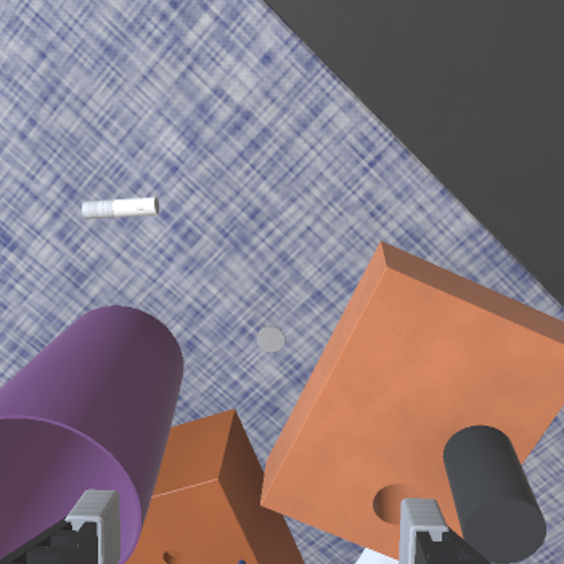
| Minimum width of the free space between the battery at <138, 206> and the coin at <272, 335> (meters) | 0.10 m |
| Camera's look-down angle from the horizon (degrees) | 69° |
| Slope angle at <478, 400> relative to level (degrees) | 0° |
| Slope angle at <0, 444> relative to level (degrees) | 87° |
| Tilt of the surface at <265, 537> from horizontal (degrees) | 90° |
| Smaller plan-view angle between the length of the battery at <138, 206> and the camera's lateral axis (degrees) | 5° |
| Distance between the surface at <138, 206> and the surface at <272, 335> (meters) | 0.11 m |
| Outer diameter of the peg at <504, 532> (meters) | 0.04 m |
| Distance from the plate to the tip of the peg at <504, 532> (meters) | 0.06 m |
